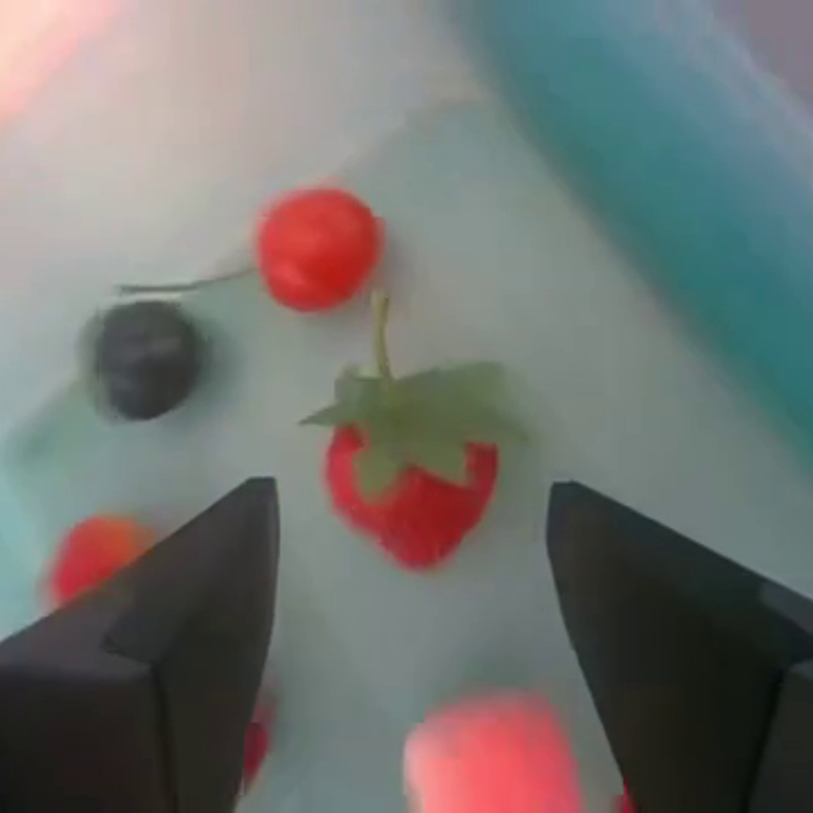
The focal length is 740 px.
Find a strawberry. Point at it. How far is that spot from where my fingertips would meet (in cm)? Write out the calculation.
Where the fingertips would meet: at (423, 530), depth ≈ 10.9 cm
Strawberry: at (421, 425), depth ≈ 14.0 cm
Ahead = object depth - fingertip depth = 14.0 - 10.9 = 3.1 cm
Right of the fingertips ≈ 0.3 cm
Down from the fingertips ≈ -1.5 cm
Total distance = √(ahead² + right² + down²) = √(3.1² + 0.3² + (-1.5)²) = 3.5 cm
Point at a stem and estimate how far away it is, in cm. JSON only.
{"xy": [380, 294], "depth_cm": 16.3}
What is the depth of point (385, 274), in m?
0.17
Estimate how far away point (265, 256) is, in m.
0.16
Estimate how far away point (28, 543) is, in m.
0.19
